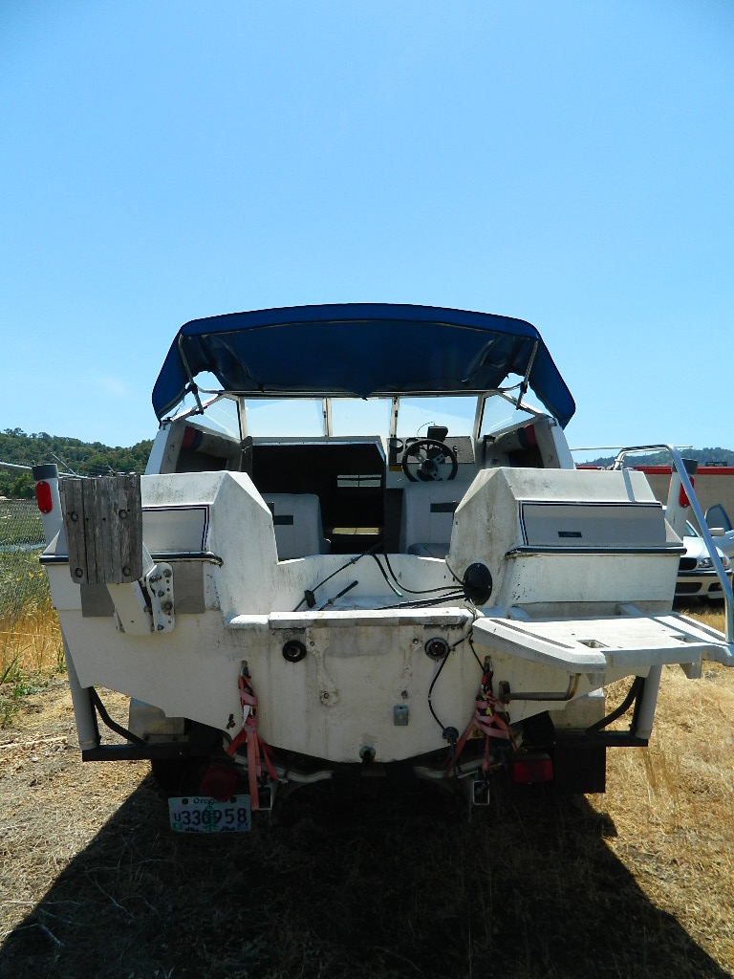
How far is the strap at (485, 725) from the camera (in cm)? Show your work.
Edges: (489, 664), (450, 770)
Real span ≈ 38.6 cm
Span in pixels = sqrt((489 - 450)^2 + (770 - 664)^2) = 113 px
Focal length ≈ 710 px
Depth = focal length * real span / span in pixels = 710 * 38.6 / 113 = 242.5 cm
